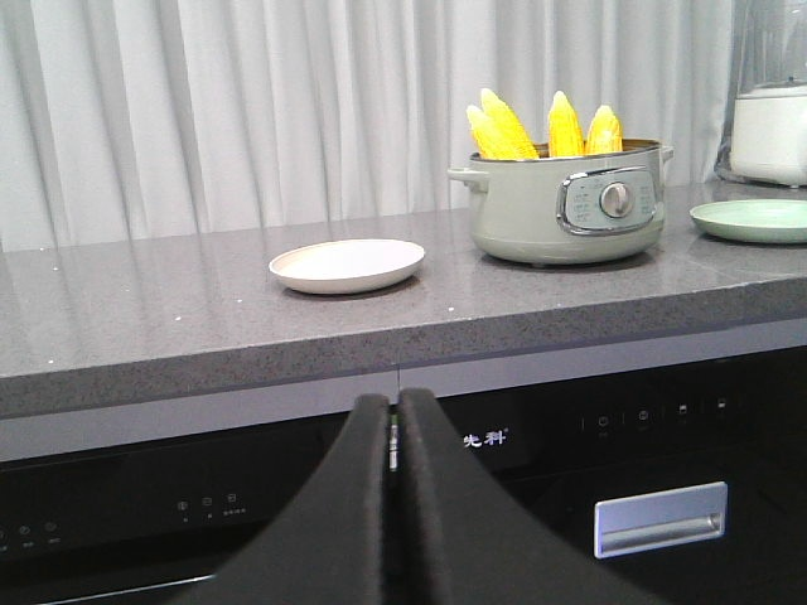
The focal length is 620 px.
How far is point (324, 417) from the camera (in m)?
0.637
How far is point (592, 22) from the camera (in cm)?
119.5
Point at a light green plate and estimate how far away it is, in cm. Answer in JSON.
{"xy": [783, 230], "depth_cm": 75.2}
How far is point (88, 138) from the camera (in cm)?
112.3
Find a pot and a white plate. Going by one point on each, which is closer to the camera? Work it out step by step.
Pot: at (589, 208), depth ≈ 70.2 cm
White plate: at (348, 265), depth ≈ 82.6 cm
Comparison: 70.2 < 82.6
Closer to the camera: pot
